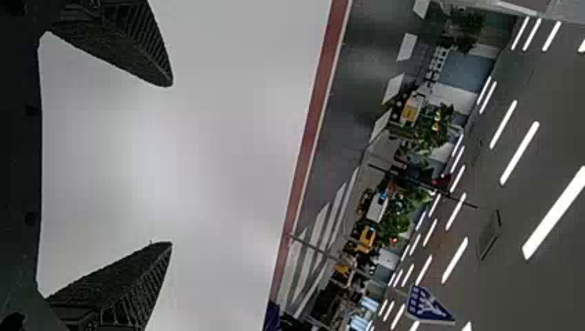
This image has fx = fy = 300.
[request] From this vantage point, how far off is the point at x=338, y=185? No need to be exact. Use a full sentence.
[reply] The range from the camera to the point at x=338, y=185 is 513 cm.
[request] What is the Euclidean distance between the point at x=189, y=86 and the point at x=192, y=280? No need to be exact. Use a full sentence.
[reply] The Euclidean distance from the point at x=189, y=86 to the point at x=192, y=280 measures 30 cm.
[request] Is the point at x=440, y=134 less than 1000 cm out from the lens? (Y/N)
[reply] Y
